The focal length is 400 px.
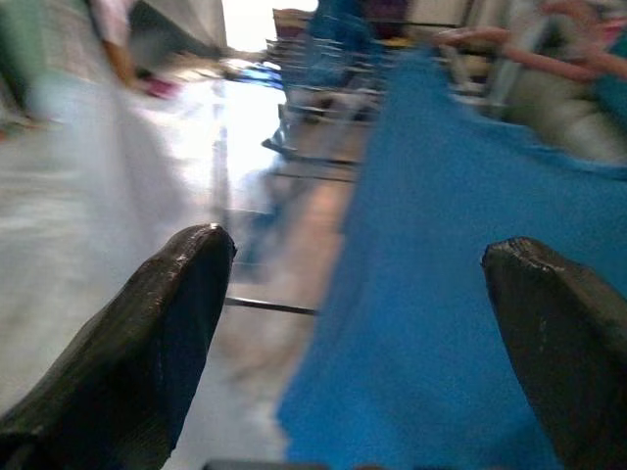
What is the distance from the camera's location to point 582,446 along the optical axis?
2.67 inches

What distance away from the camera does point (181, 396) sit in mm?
73

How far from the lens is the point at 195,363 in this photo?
78 millimetres

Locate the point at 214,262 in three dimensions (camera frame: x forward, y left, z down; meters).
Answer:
(0.089, 0.023, 0.007)

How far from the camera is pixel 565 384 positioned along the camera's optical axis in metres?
0.071

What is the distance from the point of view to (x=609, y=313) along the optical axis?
6.5 centimetres

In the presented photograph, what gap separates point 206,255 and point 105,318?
25mm

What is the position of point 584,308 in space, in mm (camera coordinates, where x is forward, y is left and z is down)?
(66, -45, 13)

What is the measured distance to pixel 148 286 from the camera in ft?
0.224

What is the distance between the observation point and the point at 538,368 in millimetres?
80

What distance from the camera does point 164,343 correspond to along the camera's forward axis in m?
0.064

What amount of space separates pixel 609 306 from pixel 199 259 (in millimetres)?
74

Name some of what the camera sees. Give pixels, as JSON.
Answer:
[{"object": "blue shirt", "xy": [441, 295]}]
